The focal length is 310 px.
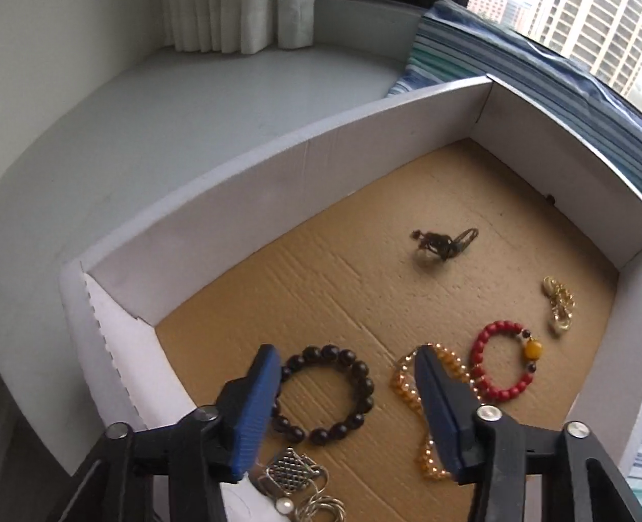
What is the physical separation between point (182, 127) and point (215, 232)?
266 mm

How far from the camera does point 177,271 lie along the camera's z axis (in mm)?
207

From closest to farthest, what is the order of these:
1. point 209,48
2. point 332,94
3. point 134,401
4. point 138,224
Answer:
point 134,401, point 138,224, point 332,94, point 209,48

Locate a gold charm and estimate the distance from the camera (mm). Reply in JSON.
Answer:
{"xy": [560, 305], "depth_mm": 243}

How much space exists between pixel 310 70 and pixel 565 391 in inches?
22.99

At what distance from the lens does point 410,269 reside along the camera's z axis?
261 mm

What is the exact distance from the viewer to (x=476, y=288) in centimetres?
25.4

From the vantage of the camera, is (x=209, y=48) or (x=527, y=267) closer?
(x=527, y=267)

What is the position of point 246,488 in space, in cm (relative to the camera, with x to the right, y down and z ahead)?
(-4.8, 13.6, 15.0)

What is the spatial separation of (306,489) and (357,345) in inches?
4.37

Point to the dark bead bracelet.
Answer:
(324, 393)

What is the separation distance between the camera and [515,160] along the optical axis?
344 millimetres

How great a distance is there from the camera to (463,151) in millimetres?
362

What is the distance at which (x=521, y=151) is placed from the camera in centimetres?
33.0

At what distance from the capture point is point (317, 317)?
236mm

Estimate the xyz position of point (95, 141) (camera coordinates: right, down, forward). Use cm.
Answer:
(-35.8, -19.0, 37.7)

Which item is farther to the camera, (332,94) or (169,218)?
(332,94)

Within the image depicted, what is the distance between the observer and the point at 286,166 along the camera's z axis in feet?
0.692

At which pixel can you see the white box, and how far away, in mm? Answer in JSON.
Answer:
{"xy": [254, 173], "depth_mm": 194}

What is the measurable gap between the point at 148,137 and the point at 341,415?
1.369 ft
